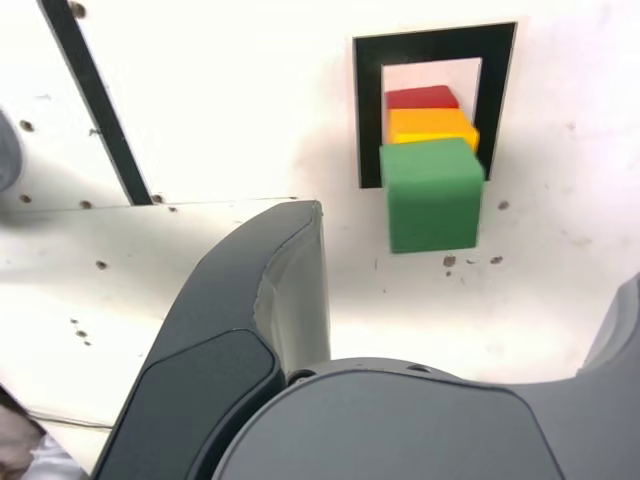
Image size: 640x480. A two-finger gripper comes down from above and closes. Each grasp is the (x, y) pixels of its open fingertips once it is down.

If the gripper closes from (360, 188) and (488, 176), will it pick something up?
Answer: Yes

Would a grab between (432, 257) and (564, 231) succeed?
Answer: No

